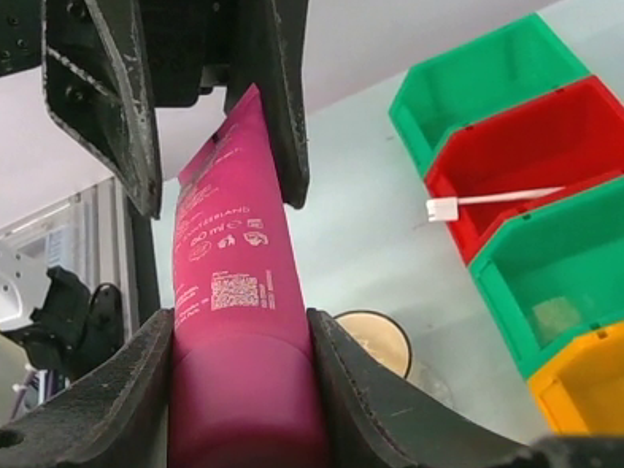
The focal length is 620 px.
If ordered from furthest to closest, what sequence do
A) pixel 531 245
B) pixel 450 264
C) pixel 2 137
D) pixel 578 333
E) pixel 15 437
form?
1. pixel 2 137
2. pixel 450 264
3. pixel 531 245
4. pixel 578 333
5. pixel 15 437

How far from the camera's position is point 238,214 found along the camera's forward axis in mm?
151

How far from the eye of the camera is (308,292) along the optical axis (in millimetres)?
668

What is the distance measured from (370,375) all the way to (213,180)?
3.34 inches

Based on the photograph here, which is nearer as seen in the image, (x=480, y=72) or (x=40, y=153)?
(x=480, y=72)

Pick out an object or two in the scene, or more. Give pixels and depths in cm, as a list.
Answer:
- white toothbrush [499,200]: 61.1 cm

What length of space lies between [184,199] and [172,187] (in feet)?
2.269

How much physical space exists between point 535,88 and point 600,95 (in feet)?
0.467

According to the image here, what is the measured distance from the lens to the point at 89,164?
87.6cm

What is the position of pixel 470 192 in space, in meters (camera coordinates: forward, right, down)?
(0.671, 0.165, -0.043)

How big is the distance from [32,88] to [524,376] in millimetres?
660

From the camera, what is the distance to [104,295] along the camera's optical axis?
72.2cm

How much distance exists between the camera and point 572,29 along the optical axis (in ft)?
2.550

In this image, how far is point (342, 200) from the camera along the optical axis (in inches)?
28.83

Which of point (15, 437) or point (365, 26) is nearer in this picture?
point (15, 437)

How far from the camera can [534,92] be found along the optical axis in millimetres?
732

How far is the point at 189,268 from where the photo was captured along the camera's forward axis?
0.458ft

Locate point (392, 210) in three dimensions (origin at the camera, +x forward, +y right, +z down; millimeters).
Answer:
(700, 88, -26)
